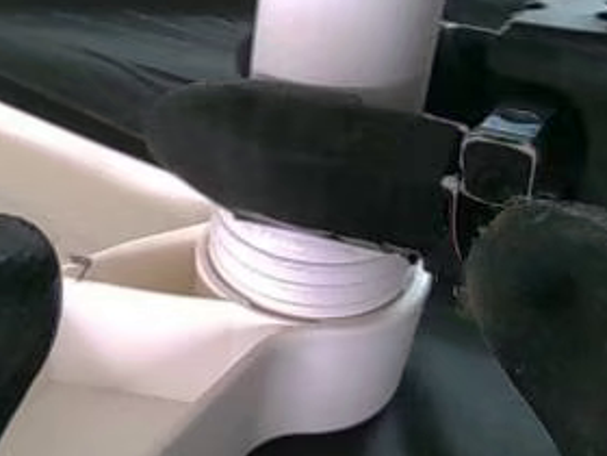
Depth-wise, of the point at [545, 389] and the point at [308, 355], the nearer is the point at [545, 389].
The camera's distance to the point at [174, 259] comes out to 0.200 metres.
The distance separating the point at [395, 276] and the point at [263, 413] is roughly 0.043 metres.
